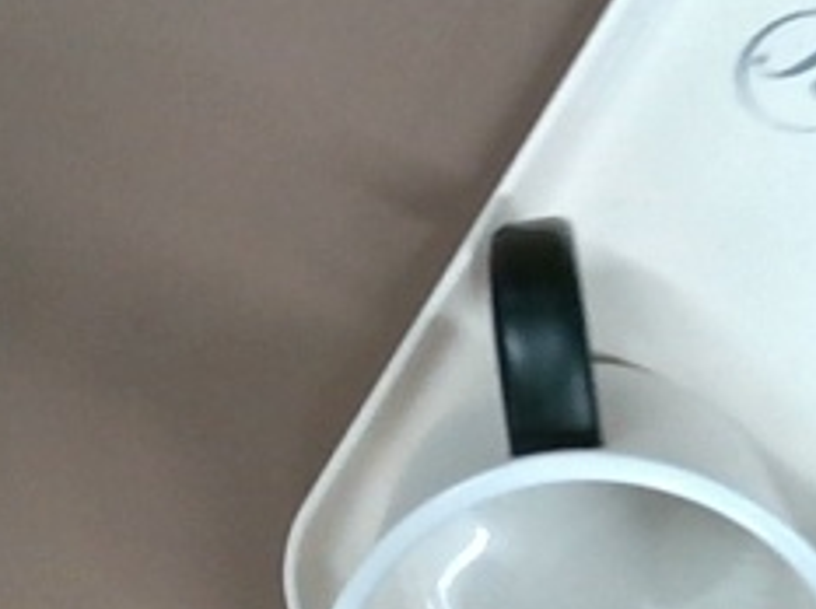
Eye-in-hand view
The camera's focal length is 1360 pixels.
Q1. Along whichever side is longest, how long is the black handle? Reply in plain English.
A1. Estimated 0.040 m.

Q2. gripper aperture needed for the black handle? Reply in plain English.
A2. Probably around 0.015 m.

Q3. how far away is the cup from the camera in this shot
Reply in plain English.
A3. About 0.309 m from the camera.

